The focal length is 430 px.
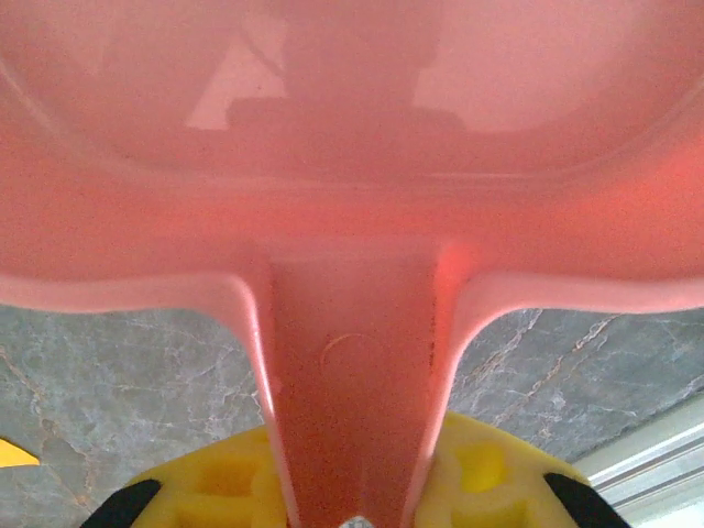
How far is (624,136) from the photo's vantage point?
0.239 ft

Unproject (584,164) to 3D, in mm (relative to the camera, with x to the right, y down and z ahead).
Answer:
(41, -17, 74)

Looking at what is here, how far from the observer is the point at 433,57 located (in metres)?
0.069

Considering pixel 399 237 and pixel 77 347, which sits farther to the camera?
pixel 77 347

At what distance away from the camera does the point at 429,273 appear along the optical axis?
58mm

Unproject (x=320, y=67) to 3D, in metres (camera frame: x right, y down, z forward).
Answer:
(-0.004, -0.032, 0.070)

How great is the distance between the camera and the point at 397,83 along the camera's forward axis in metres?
0.071

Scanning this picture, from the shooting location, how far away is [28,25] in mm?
69

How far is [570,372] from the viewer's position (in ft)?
0.512

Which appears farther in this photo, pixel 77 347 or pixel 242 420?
pixel 242 420

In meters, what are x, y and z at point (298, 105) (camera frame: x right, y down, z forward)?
(-0.008, -0.027, 0.072)

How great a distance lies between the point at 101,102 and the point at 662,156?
0.093 metres

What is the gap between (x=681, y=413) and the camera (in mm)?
181

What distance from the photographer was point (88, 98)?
7.2cm

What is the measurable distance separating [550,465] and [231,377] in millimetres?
111

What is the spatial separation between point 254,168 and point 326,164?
1.3cm

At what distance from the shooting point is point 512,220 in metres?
0.067

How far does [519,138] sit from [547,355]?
0.100 meters

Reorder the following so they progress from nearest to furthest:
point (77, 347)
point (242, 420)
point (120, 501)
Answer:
1. point (120, 501)
2. point (77, 347)
3. point (242, 420)

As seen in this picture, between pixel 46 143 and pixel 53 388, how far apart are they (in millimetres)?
111

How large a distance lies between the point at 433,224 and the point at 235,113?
3.8 centimetres

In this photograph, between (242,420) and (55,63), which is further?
(242,420)

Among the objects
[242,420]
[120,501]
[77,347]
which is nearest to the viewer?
[120,501]
